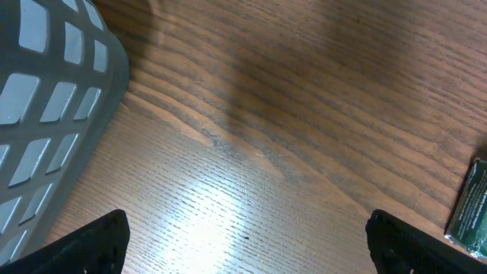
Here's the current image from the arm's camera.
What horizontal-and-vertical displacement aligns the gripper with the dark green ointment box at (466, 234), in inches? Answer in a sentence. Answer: Slide 6.1 inches right and 2.5 inches down.
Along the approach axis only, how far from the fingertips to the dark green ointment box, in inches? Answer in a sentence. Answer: The dark green ointment box is 2.1 inches ahead.
